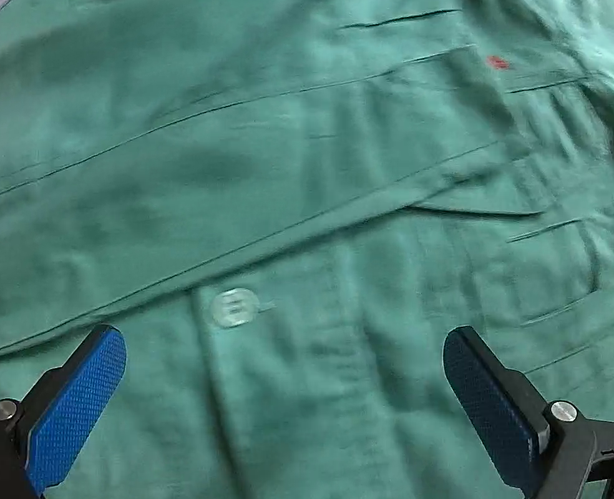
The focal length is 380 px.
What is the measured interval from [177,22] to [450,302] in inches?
8.11

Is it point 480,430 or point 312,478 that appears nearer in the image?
point 480,430

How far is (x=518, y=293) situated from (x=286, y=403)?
12.3 centimetres

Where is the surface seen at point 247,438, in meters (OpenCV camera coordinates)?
(-0.025, 0.084, 0.155)

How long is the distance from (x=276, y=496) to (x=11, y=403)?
0.404 ft

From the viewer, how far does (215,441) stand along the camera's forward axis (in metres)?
0.155

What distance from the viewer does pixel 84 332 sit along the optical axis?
161mm

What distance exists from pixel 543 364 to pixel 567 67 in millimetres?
184

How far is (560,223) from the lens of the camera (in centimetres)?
17.8

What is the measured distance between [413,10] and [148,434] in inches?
10.44

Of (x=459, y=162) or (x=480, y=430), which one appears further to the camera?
(x=459, y=162)

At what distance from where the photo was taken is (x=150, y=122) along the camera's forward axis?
0.563ft

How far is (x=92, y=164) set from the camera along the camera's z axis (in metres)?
0.168

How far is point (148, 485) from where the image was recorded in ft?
0.475

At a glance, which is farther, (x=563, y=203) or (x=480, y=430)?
(x=563, y=203)

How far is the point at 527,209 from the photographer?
17.8 cm

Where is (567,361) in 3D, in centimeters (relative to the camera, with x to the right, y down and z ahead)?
(13.9, 6.3, 16.6)

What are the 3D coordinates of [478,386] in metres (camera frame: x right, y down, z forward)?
(0.044, 0.036, 0.088)

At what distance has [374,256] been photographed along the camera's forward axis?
17.3cm

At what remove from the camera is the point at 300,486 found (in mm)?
148

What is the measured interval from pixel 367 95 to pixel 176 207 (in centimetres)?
10.7
